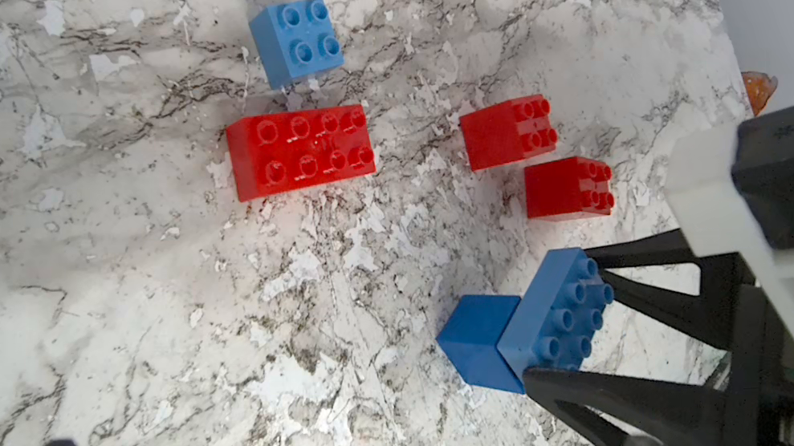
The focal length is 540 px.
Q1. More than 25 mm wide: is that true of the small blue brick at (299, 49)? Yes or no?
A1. yes

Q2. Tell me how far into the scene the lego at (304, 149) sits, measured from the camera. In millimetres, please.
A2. 235 mm

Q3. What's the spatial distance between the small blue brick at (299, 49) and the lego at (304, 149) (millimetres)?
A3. 44 mm

